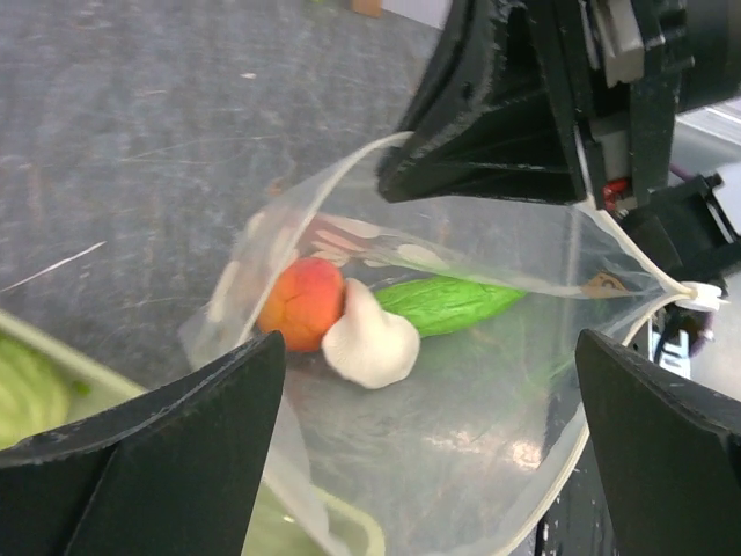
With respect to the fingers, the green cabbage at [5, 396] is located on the left.
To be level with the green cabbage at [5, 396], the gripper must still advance 3.6 cm.
